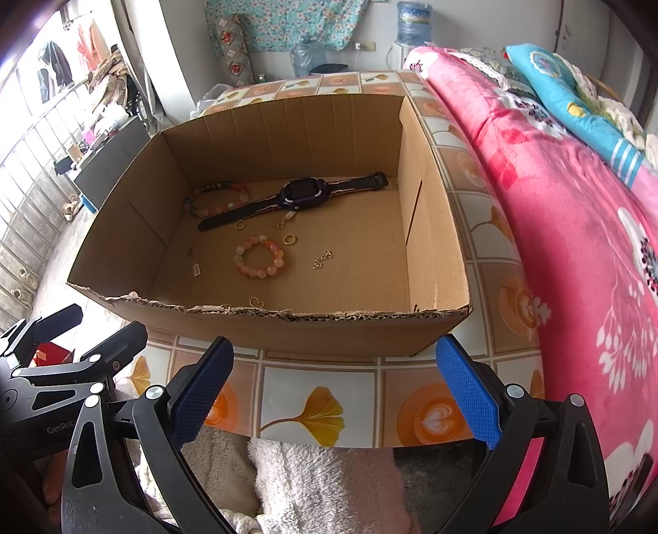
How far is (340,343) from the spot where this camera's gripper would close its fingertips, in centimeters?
1.7

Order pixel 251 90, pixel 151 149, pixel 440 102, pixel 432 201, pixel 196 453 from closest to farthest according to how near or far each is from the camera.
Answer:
pixel 432 201 → pixel 196 453 → pixel 151 149 → pixel 440 102 → pixel 251 90

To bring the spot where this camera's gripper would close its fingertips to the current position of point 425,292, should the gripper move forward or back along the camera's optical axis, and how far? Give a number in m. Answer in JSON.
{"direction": "forward", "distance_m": 0.037}

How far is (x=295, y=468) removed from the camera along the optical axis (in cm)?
16.6

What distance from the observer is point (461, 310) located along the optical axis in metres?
0.10

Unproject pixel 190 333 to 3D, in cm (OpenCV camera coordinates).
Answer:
(-12.2, 5.2, 18.2)

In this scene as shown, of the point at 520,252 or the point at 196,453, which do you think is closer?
the point at 196,453

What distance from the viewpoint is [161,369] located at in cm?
19.3

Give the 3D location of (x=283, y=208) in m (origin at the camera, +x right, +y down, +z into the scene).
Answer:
(-0.059, -0.070, 0.273)

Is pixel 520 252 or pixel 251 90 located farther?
pixel 251 90

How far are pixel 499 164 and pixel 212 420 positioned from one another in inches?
18.80

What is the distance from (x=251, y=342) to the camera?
173mm

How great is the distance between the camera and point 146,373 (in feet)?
0.63

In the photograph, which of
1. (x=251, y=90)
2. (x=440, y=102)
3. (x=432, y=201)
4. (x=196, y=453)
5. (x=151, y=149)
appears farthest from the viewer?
(x=251, y=90)

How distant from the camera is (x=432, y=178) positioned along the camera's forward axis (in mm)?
143

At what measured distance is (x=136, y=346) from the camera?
0.11 meters

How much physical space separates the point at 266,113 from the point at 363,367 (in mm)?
265

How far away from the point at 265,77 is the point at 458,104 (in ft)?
5.78

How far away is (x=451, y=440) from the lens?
15.3 centimetres

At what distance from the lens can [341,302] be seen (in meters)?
0.22

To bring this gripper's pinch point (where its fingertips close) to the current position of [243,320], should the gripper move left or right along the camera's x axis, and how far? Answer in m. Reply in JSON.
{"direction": "left", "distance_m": 0.046}

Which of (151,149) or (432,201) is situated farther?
(151,149)

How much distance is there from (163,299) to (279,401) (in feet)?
0.57

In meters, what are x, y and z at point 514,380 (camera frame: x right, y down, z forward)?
(0.152, 0.093, 0.163)

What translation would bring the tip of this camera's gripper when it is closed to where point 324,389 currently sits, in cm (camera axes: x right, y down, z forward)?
(-1.1, 5.6, 5.4)

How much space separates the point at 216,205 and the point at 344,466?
32.3cm

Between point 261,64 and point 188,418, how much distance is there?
2.21m
